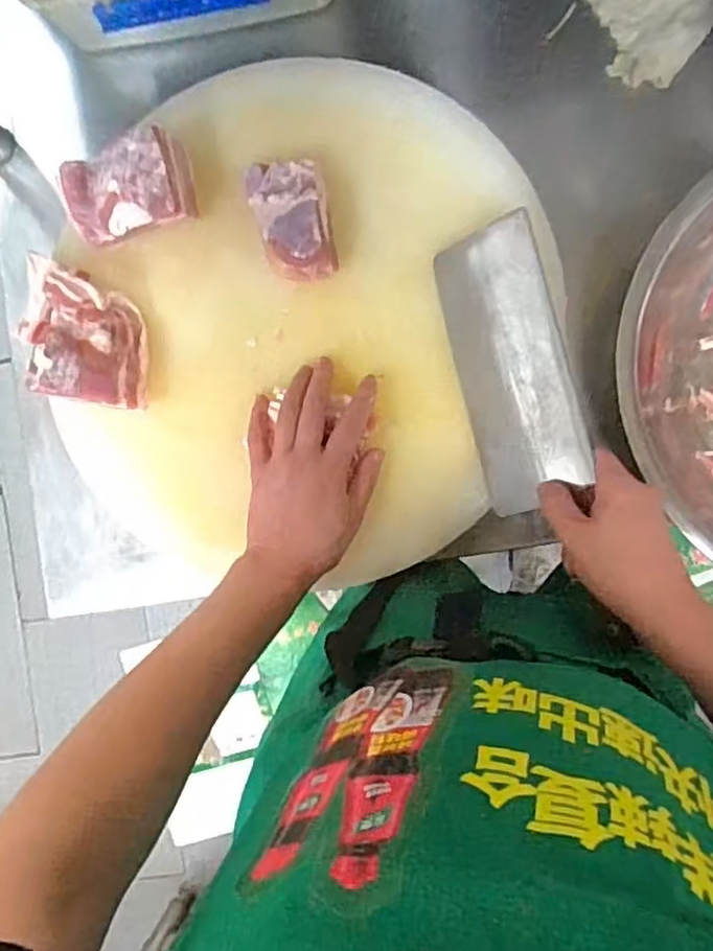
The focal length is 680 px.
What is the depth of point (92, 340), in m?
0.565
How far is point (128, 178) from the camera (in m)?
0.558
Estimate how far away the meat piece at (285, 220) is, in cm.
57.9
